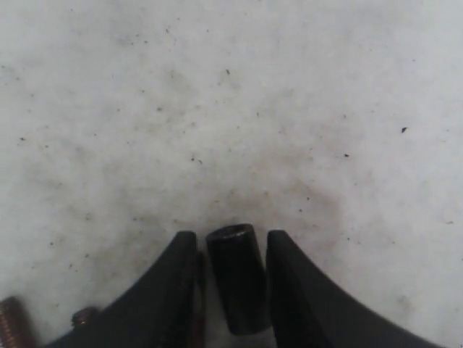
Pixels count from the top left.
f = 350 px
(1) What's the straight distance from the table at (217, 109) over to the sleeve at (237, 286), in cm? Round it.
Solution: 6 centimetres
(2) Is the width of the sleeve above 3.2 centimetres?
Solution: No
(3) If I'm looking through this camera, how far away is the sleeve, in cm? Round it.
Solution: 11 centimetres
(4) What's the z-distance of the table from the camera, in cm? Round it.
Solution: 13 centimetres
